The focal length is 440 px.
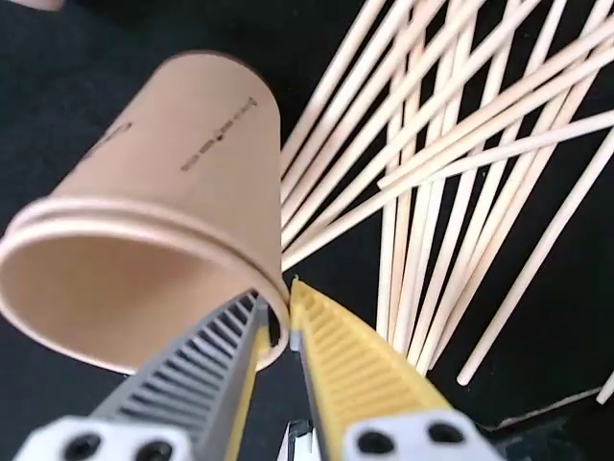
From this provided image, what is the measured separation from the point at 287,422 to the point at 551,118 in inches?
7.63

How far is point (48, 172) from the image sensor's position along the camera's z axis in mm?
203

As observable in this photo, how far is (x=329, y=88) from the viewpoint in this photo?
182 mm

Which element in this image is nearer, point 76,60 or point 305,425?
point 76,60

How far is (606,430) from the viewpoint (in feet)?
0.73

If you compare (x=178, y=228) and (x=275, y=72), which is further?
(x=275, y=72)

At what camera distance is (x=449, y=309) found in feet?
0.68

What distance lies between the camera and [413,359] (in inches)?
8.47

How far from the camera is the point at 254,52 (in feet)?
0.60

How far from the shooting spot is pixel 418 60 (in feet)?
0.58

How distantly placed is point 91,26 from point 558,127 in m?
0.20

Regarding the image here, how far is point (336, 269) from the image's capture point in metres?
0.21

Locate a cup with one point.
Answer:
[183,173]

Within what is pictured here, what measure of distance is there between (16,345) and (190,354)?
18.7 centimetres

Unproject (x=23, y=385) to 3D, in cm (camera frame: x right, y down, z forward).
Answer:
(-14.9, 8.8, 23.8)

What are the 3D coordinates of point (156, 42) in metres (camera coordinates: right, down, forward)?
(-0.059, -0.076, 0.184)
